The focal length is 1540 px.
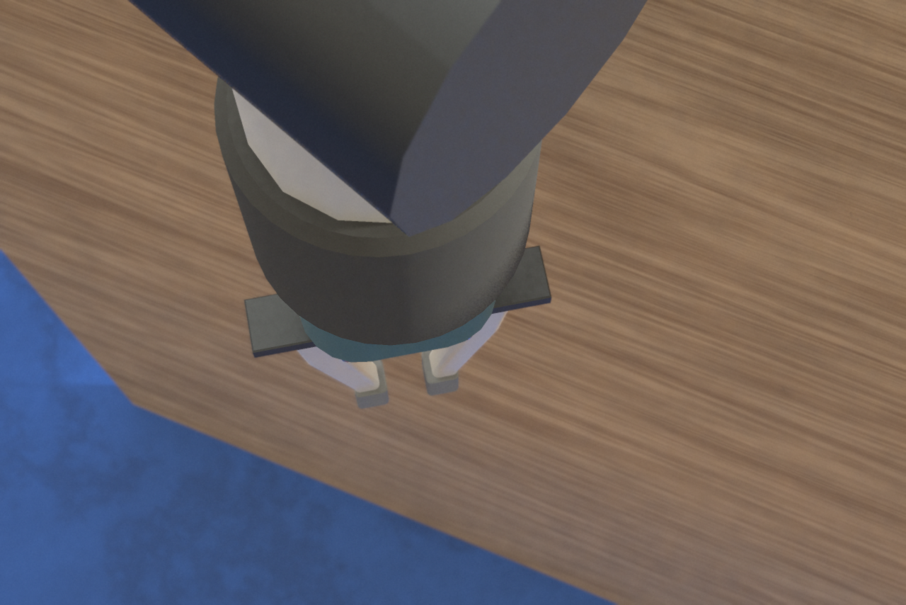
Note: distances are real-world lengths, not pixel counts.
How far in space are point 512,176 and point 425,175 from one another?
8.0 centimetres

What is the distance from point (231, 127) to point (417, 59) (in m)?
0.11

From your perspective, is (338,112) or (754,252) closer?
(338,112)

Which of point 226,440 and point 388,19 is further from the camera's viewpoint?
point 226,440

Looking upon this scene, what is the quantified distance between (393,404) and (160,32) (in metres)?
0.49

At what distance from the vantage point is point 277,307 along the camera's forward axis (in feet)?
1.45

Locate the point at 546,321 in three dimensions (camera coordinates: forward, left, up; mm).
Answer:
(732, -45, -9)

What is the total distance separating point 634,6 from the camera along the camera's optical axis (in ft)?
0.88

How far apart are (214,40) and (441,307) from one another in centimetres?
12.4

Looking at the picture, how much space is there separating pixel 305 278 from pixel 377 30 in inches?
4.99

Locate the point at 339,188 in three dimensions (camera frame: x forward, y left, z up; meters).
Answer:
(0.296, 0.022, 0.022)

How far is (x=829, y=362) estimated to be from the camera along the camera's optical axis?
0.63 meters

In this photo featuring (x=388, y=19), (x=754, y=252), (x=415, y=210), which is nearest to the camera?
(x=388, y=19)

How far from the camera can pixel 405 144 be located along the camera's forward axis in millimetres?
221

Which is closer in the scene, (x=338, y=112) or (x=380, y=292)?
(x=338, y=112)

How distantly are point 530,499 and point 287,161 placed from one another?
88.4 cm

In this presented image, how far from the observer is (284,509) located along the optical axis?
1.49 meters

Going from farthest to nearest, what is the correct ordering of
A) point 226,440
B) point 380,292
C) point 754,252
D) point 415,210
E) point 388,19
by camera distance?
1. point 226,440
2. point 754,252
3. point 380,292
4. point 415,210
5. point 388,19

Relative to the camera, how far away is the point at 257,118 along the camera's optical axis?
0.29 metres

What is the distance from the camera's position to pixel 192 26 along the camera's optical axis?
0.24 m

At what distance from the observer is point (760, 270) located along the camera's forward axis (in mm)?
570

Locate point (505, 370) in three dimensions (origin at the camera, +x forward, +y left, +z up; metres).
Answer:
(0.844, -0.029, -0.037)

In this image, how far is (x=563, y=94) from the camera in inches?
10.67
